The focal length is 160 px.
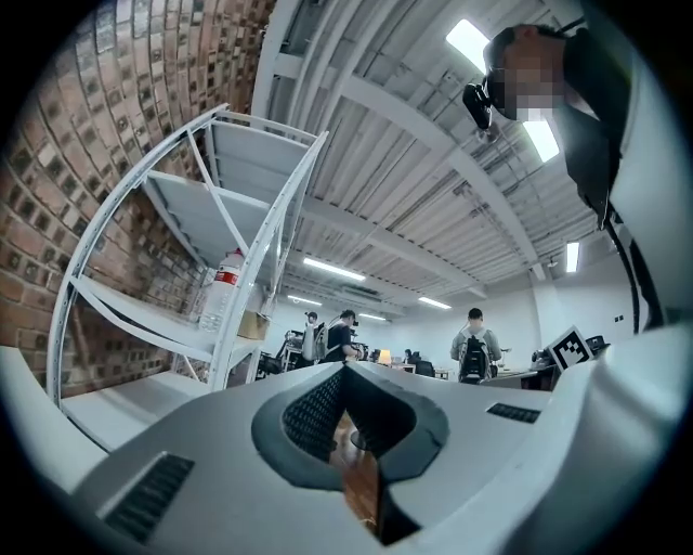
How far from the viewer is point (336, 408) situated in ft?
0.294

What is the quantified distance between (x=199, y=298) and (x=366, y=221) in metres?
2.373

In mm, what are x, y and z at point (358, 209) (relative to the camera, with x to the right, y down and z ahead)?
(179, -989, 2405)

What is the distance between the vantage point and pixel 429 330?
15.726 ft

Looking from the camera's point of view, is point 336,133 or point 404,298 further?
point 404,298

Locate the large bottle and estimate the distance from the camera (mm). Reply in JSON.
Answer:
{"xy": [223, 287], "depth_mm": 482}

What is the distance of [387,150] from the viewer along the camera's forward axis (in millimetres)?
1534

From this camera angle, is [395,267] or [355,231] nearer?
[355,231]

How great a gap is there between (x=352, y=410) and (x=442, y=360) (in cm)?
547.3

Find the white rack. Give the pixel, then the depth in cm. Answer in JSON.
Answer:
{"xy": [249, 216], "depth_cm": 49.9}

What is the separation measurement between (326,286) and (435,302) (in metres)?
3.097

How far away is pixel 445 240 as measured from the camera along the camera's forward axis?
2670 millimetres

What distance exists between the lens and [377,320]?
5.739 metres

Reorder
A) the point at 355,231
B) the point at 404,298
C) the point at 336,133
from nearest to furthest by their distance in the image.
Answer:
the point at 336,133 < the point at 355,231 < the point at 404,298

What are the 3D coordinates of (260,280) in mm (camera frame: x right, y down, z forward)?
(-607, 42, 1065)

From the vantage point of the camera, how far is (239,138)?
590mm

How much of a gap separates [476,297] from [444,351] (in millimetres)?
1871

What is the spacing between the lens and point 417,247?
2.918 m

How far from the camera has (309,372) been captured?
92 mm
